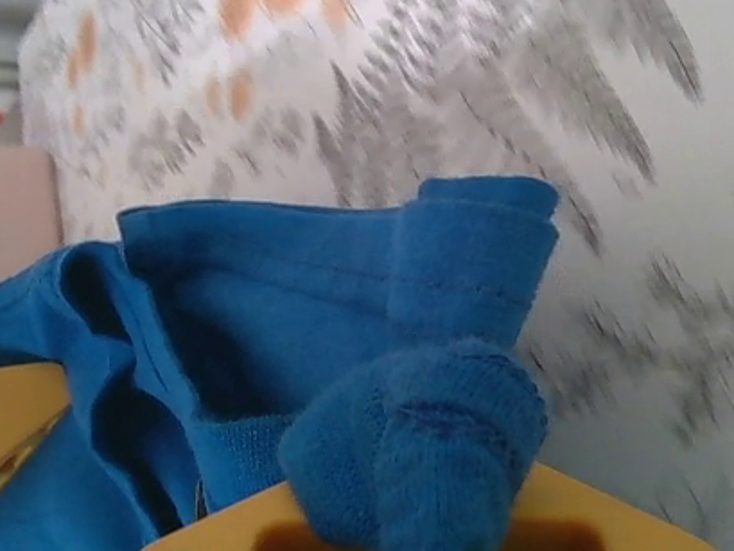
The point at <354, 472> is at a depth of 72 mm.
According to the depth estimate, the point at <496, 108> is 166 mm from the camera.
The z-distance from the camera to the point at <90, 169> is 466 mm.
